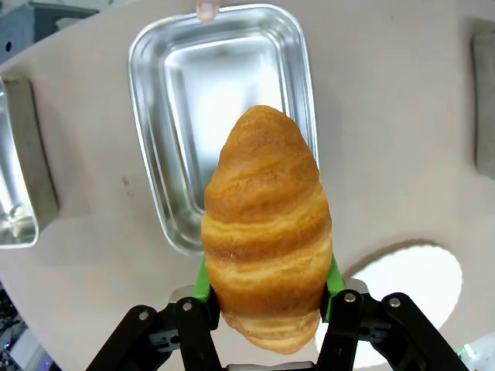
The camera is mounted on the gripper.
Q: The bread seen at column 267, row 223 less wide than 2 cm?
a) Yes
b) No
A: b
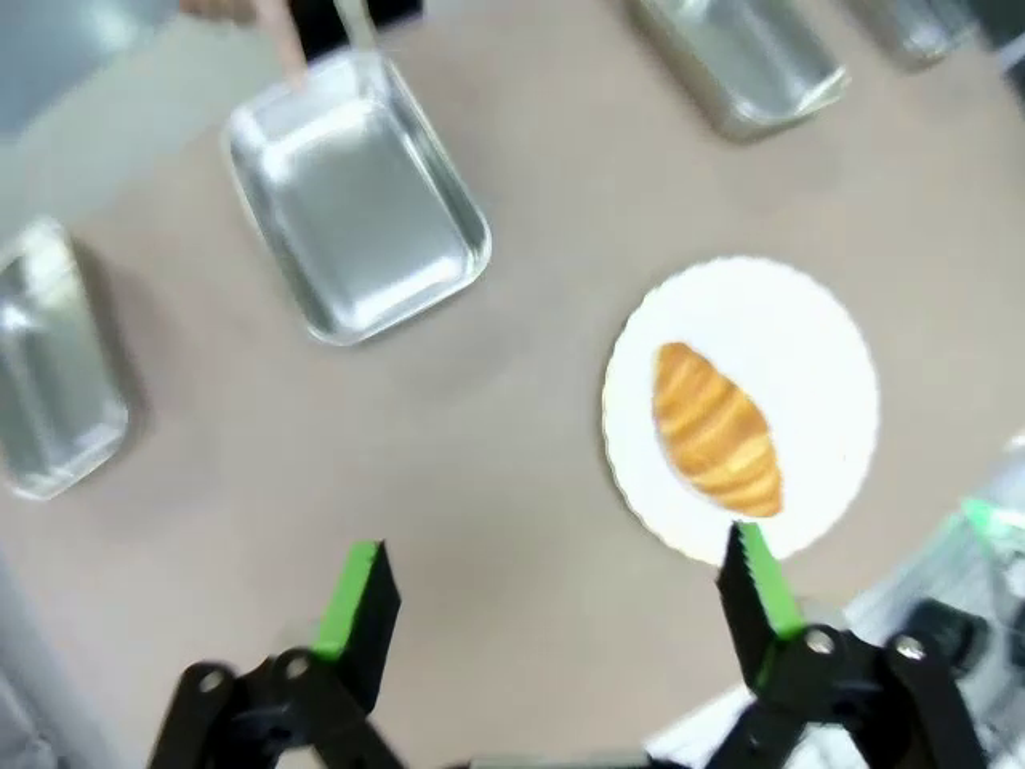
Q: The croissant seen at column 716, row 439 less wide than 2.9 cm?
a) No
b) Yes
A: a
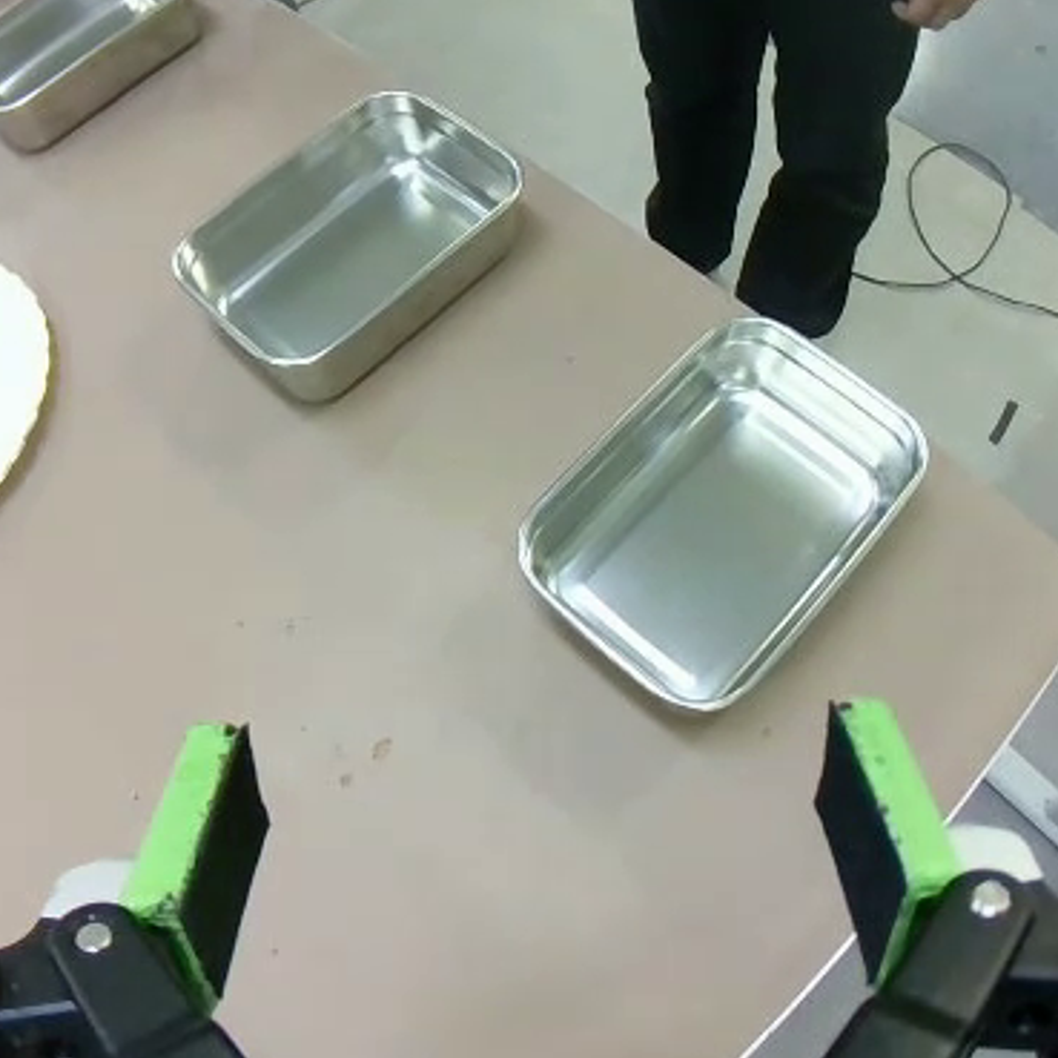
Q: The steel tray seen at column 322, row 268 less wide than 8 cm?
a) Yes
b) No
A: b
